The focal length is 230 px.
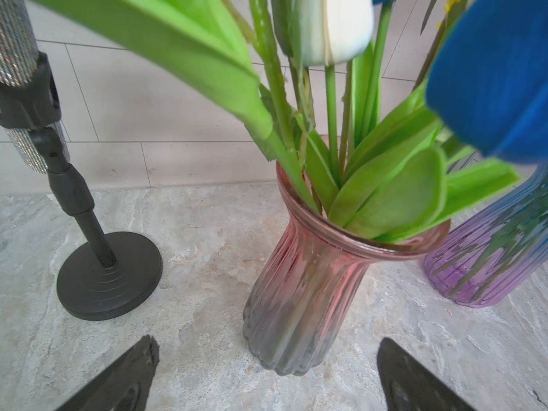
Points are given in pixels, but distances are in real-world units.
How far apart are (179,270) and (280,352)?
173 millimetres

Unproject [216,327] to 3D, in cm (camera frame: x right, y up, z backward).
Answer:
(-6.8, -13.6, -26.7)

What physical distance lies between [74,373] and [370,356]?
1.046 feet

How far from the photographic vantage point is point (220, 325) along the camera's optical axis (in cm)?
26.8

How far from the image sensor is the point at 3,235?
29.5 cm

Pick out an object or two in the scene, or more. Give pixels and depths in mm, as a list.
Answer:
- black round stand (107, 277): 266 mm

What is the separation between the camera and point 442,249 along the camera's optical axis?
0.362m

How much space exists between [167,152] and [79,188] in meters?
0.211

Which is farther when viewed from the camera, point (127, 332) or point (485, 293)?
point (485, 293)

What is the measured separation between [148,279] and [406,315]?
35.0cm

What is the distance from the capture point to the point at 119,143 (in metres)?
0.365

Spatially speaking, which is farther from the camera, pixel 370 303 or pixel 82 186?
pixel 370 303

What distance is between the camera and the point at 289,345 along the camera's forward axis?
202 millimetres

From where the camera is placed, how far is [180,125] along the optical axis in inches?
14.91

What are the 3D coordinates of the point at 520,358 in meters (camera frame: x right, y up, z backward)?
(0.330, -0.192, -0.311)

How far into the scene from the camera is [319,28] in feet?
0.292

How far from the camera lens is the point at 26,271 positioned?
0.884ft

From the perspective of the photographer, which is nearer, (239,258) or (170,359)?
(170,359)
